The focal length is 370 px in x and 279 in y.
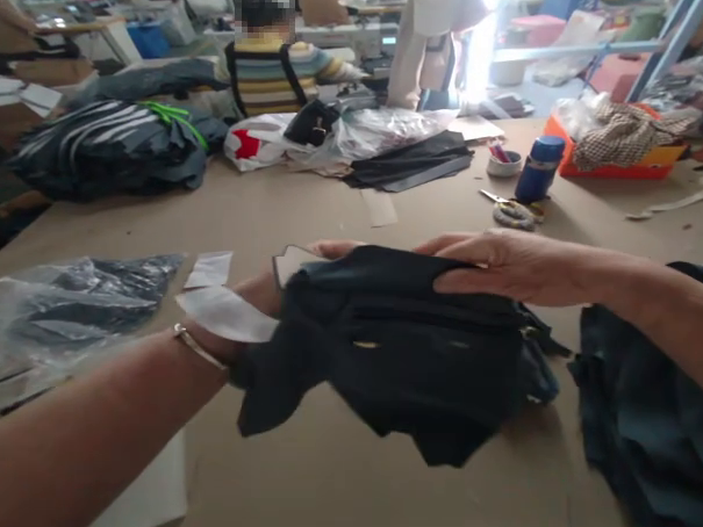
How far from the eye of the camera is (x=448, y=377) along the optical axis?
1.038 feet

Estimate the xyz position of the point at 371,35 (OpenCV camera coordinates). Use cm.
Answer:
(9.1, -144.5, 152.4)

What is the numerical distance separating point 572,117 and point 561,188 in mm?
246

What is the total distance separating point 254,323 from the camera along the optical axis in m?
0.205

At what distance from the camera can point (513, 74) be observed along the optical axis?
136.0 cm

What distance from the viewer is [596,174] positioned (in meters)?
0.802

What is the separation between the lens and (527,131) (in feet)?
3.415

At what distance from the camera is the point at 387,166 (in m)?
0.938

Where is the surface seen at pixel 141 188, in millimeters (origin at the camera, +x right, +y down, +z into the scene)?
(-523, -258, 961)

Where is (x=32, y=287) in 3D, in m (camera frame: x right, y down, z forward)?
(-0.476, 0.041, 0.631)

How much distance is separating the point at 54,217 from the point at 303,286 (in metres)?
1.078

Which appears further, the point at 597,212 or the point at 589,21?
the point at 589,21

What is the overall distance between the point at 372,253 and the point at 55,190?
1.060 meters

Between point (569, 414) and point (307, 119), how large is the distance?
96.2 centimetres

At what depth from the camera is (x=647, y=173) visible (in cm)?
78.1

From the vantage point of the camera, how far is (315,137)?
0.959 m

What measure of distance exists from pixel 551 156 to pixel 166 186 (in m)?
0.942

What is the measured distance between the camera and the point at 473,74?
99.2 cm

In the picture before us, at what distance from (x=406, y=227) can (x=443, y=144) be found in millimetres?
421
